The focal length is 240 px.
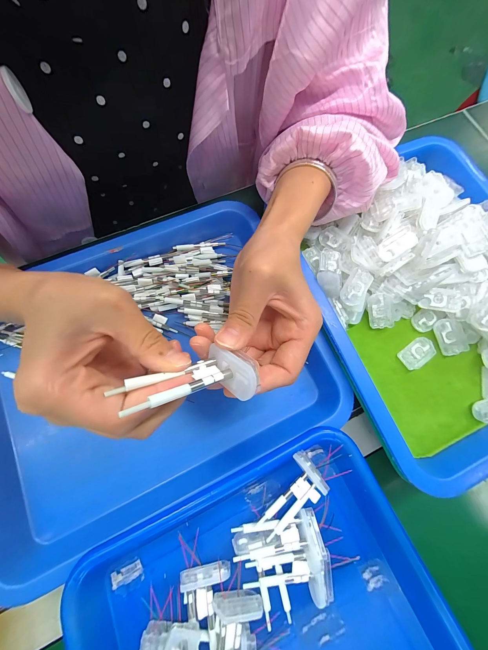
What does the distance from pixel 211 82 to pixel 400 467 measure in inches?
13.47

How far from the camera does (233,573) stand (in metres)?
0.19

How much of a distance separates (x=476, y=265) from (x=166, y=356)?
308 mm

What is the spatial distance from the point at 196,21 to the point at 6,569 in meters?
0.42

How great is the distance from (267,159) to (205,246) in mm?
108

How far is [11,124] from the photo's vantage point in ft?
0.49

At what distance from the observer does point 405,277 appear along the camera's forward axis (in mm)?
237

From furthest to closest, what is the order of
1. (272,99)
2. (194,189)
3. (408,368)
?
(194,189), (408,368), (272,99)

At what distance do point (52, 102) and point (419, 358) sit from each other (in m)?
0.37

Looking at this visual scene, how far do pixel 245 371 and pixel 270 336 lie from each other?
5.0 cm

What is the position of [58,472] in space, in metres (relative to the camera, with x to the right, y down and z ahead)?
(-0.175, 0.139, 0.228)

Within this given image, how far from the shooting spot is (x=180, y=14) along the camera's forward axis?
0.521ft

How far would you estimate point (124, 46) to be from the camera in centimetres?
16.3

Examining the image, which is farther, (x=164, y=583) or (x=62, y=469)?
(x=62, y=469)

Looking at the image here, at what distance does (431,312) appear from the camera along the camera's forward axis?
0.26 meters

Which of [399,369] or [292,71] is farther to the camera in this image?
[399,369]

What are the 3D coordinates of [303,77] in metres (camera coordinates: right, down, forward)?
(0.048, -0.201, 0.197)

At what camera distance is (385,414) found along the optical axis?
0.21 m

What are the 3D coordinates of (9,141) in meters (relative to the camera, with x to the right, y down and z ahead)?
(-0.155, -0.121, 0.160)

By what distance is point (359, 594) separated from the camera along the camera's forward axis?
0.20m

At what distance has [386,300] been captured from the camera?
24.0 cm

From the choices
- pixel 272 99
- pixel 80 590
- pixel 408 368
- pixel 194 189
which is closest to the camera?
pixel 80 590

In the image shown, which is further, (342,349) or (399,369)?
(399,369)
